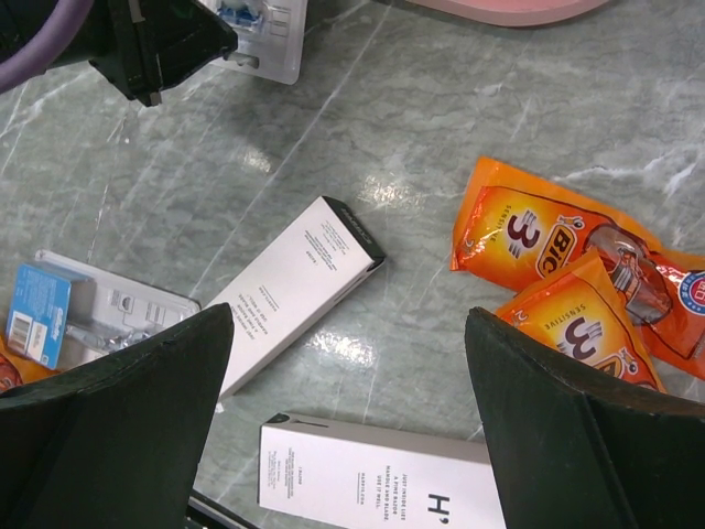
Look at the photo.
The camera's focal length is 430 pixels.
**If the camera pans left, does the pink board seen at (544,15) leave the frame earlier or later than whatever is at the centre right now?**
earlier

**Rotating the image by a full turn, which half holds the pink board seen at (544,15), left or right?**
right

